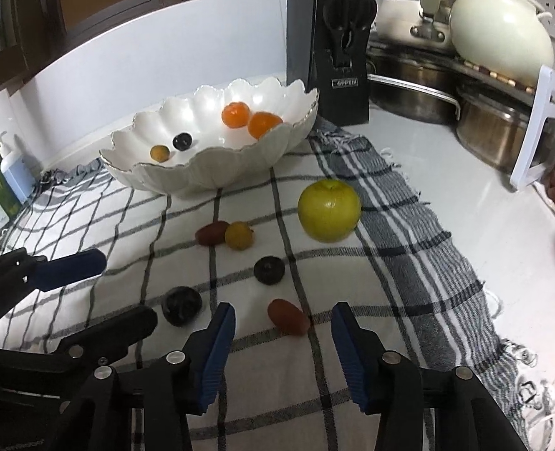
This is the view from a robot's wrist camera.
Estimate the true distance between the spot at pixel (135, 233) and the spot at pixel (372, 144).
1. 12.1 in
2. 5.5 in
1
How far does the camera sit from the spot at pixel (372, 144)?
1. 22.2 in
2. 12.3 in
2
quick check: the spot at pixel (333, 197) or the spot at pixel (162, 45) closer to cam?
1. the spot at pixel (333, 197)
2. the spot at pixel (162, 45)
1
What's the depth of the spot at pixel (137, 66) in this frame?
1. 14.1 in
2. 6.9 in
1
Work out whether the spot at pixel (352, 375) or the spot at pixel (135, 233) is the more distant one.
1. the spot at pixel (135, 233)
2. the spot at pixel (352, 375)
1
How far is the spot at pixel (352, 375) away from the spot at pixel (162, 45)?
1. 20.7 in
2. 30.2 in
1
